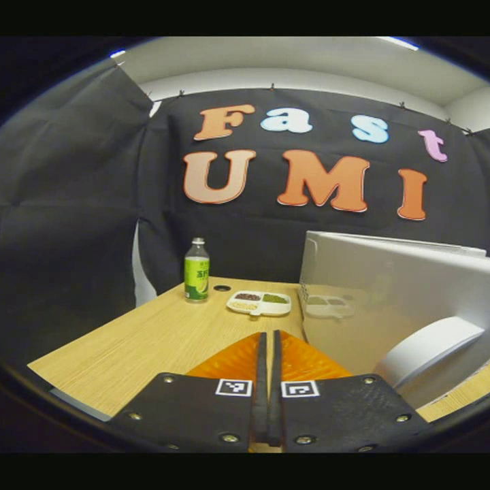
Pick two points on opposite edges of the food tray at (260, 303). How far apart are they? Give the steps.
True size ≈ 17.6 cm
Opposite edges: (226, 302), (291, 304)
Apparent size = √((291 − 226)² + (304 − 302)²) = 65 px
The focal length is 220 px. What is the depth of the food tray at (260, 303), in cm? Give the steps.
Distance from the camera = focal length × true size ÷ apparent size = 220 × 17.6 ÷ 65 = 59.6 cm
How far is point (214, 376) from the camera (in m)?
0.085
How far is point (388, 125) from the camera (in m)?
0.801
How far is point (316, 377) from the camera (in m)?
0.085
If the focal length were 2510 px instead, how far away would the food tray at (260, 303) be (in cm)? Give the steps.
Distance from the camera = focal length × true size ÷ apparent size = 2510 × 17.6 ÷ 65 = 679.6 cm
